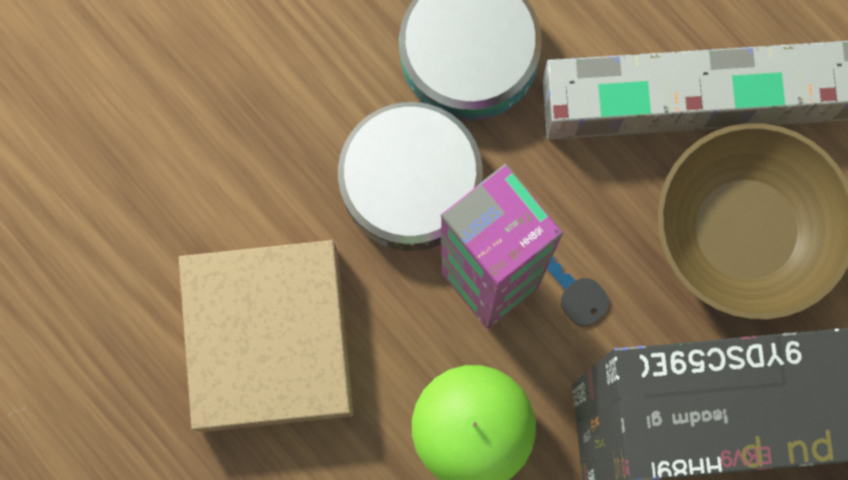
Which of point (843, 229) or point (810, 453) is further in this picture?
point (843, 229)

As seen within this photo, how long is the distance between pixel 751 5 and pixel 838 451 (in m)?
0.354

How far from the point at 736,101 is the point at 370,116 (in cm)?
21.3

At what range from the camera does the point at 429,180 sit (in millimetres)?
838

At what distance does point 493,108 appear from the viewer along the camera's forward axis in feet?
2.808

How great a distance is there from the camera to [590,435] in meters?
0.771

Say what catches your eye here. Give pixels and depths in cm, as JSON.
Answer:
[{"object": "box", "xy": [497, 245], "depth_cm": 67.2}, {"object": "key", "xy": [580, 296], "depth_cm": 85.7}]

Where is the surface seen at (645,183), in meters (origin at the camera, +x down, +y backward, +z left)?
(-0.034, -0.871, -0.134)

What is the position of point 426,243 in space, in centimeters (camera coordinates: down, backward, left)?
(0.2, -84.2, -0.1)

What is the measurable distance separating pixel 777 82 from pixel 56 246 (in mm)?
440

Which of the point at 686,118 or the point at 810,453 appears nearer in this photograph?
the point at 810,453

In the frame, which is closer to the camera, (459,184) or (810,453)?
(810,453)

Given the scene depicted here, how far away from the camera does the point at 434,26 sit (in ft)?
2.802

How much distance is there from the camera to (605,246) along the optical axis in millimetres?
865

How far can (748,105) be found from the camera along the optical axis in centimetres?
83.2

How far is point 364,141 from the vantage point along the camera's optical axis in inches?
33.18

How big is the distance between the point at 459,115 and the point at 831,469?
0.302m

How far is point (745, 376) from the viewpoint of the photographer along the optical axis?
0.634 meters
